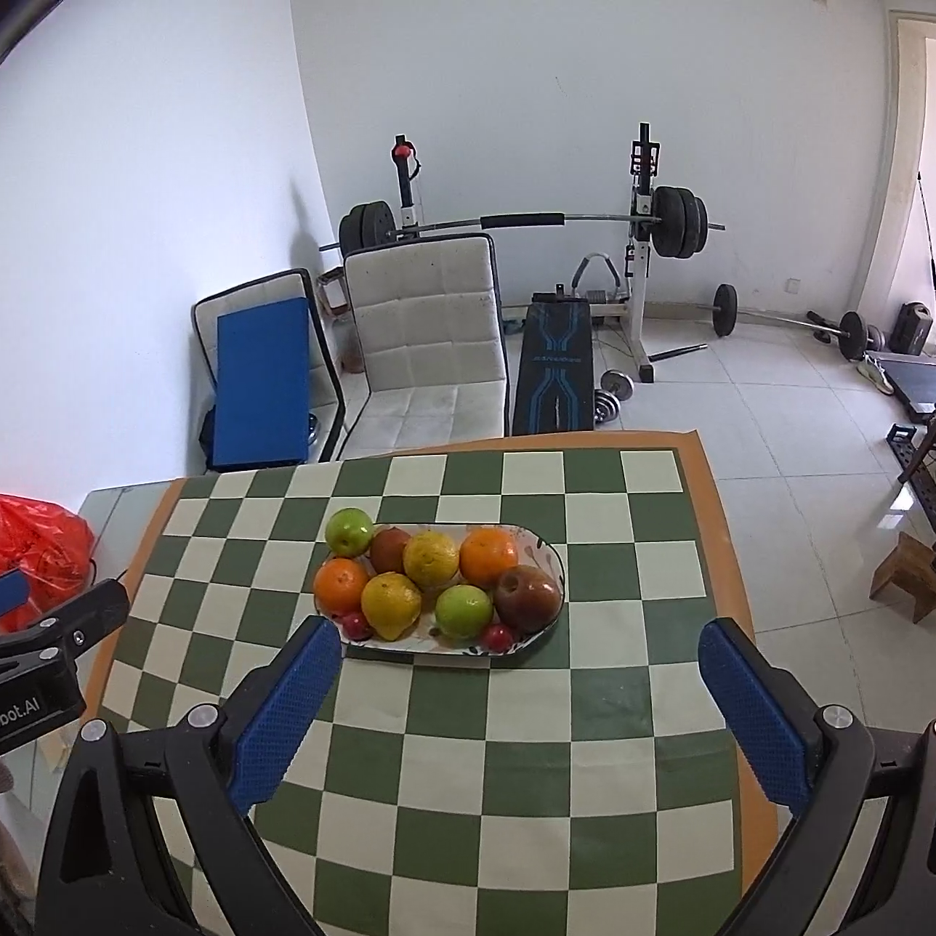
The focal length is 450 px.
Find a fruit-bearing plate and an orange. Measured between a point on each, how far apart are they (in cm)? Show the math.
Fruit-bearing plate: at (421, 637), depth ≈ 44.2 cm
Orange: at (490, 549), depth ≈ 45.6 cm
Difference across the image ≈ 11.7 cm
Depth difference = 45.6 − 44.2 = 1.4 cm
Straight-line distance = √(difference across the image² + depth difference²) = √(11.7² + 1.4²) = 11.8 cm
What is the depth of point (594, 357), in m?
2.071
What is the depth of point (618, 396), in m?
1.743
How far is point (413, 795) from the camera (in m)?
0.346
